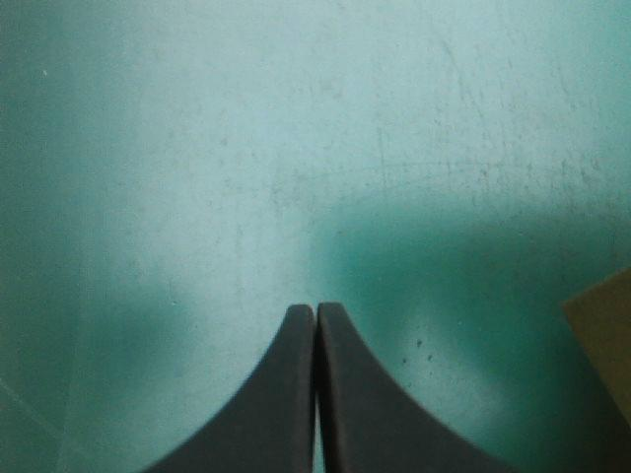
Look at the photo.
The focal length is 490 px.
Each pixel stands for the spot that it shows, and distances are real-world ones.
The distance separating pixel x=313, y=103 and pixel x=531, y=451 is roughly 0.248 meters.
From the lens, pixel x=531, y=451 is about 0.301 meters away.
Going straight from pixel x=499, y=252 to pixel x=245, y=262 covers 0.167 meters.
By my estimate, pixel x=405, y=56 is 0.305 meters from the camera.
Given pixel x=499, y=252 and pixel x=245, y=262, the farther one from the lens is pixel x=499, y=252.
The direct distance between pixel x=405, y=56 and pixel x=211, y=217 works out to 0.160 meters.
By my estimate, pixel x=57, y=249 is 0.213 meters from the camera.
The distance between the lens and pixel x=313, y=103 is 0.274 meters.
